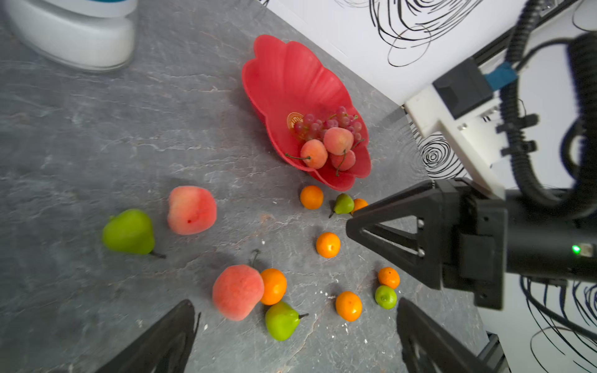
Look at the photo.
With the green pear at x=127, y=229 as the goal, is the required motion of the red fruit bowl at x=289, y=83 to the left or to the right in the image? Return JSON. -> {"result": "left"}
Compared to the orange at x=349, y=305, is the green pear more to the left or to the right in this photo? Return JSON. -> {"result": "left"}
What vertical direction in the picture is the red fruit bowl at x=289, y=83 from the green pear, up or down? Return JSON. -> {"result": "up"}
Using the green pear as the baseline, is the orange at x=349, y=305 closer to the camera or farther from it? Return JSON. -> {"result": "farther"}
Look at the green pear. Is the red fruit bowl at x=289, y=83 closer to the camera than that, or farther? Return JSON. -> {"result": "farther"}
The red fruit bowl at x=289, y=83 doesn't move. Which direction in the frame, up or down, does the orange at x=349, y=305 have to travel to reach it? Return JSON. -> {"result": "up"}
